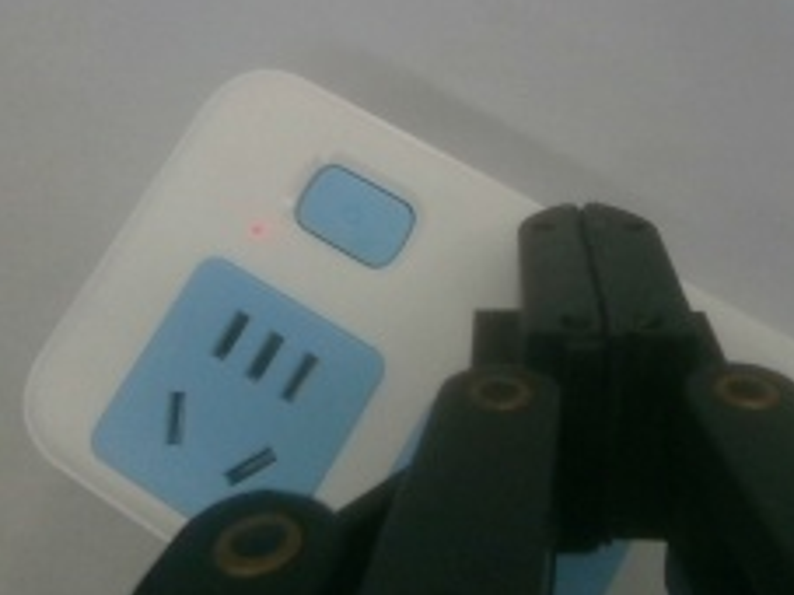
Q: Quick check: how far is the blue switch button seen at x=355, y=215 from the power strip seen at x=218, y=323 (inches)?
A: 1.0 inches.
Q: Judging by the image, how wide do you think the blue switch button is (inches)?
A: 0.4 inches.
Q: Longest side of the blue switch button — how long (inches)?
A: 0.7 inches.
